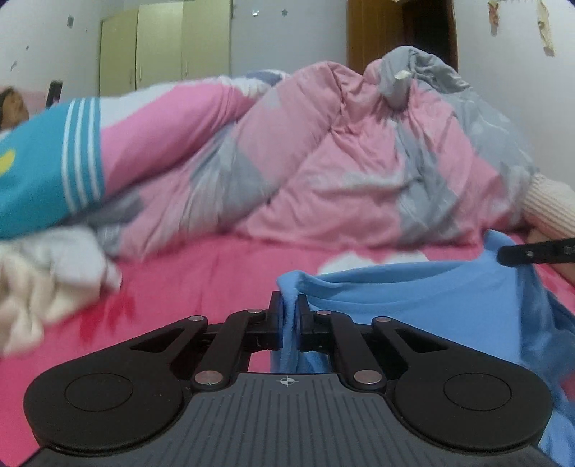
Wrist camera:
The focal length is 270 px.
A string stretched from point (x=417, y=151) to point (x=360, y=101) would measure 191 mm.
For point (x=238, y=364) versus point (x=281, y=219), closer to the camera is point (x=238, y=364).
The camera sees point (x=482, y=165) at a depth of 445 mm.
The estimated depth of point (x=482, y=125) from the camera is 507 mm.
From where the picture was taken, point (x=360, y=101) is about 552 mm away.
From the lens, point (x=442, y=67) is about 550 mm away.
